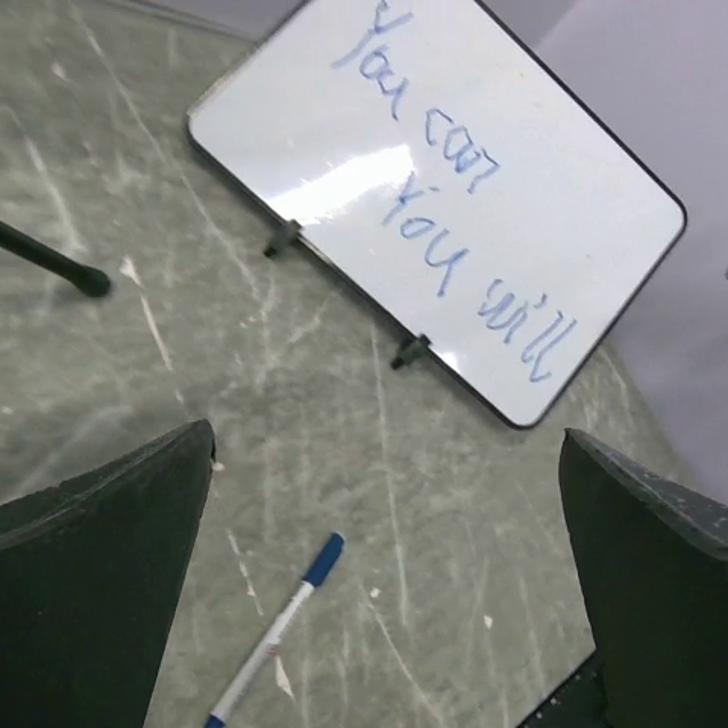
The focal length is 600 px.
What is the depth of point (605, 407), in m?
0.726
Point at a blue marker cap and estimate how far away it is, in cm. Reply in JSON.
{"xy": [331, 552], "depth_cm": 41.1}
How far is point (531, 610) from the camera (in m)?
0.501
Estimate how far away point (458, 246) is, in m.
0.550
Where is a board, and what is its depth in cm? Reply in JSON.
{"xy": [399, 128], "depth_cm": 54.4}
